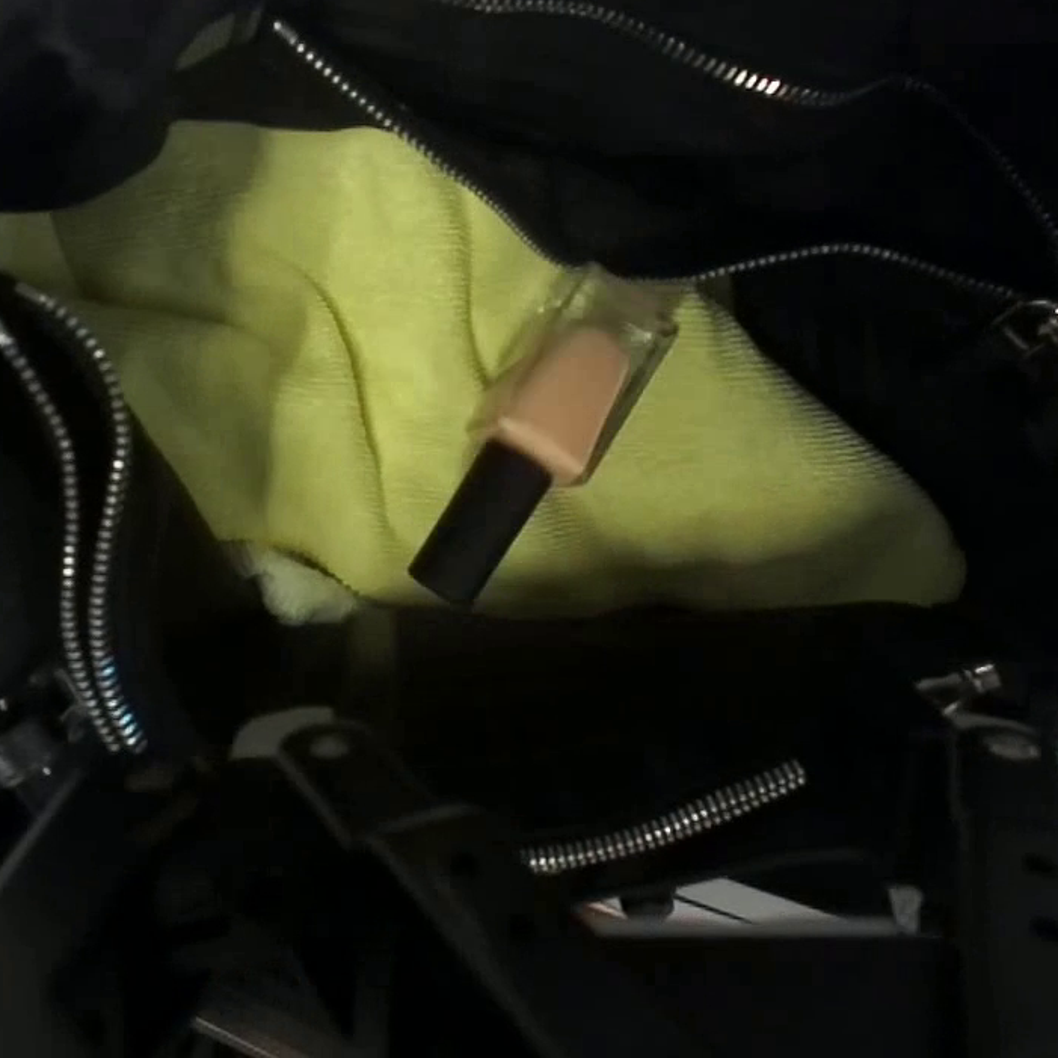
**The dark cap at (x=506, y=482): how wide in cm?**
1.8 cm

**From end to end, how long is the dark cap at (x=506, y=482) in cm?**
3.9 cm

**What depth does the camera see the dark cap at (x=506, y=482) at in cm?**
26.0 cm

